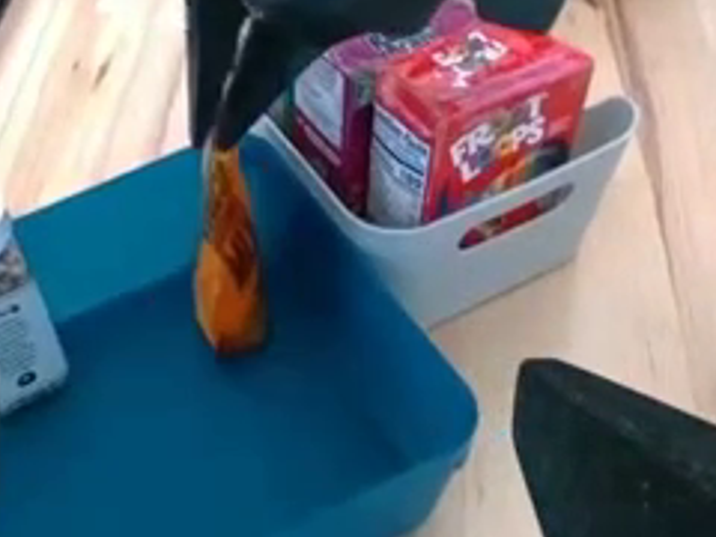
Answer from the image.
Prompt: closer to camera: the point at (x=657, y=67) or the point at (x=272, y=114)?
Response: It looks like the point at (x=272, y=114) is nearer.

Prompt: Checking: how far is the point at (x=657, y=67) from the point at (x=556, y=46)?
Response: roughly 20.8 cm

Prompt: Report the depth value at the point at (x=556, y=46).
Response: Maybe 38.9 cm.

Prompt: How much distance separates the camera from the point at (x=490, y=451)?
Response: It's roughly 41.5 cm from the lens.

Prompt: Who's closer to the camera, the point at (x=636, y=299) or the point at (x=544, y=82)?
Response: The point at (x=544, y=82), I think.

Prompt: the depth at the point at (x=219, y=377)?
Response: Looks like 43.5 cm.

